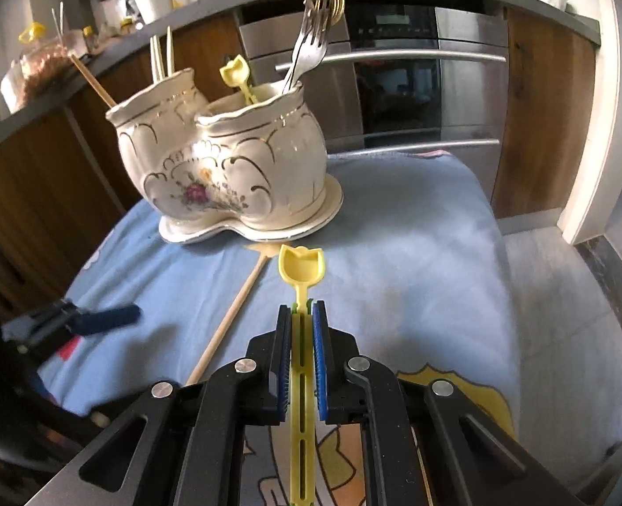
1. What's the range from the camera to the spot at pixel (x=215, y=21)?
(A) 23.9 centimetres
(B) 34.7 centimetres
B
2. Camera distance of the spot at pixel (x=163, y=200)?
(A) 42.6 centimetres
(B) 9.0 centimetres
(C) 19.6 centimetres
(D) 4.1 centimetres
C
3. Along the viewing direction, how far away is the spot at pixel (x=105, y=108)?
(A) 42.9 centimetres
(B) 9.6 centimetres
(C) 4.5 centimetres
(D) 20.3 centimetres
A
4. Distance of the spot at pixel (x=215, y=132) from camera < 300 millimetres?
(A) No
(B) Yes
B
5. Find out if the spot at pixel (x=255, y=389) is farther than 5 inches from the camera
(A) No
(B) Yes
A
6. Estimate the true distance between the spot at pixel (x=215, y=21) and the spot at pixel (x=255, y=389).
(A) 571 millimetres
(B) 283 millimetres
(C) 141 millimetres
A
